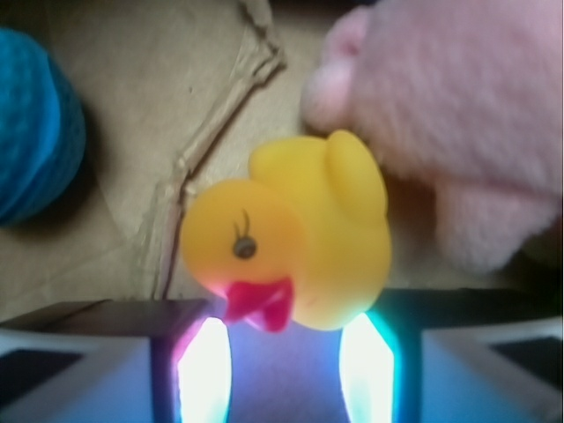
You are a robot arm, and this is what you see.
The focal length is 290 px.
What depth would a depth sensor at the camera report for pixel <146, 267>? 6.6cm
Is pixel <176, 266> more distant from the camera than 3cm? Yes or no? Yes
Checking: how far is pixel <216, 103> from my camera right now? 6.7cm
How far back from the lens is pixel <85, 300>? 6.7cm
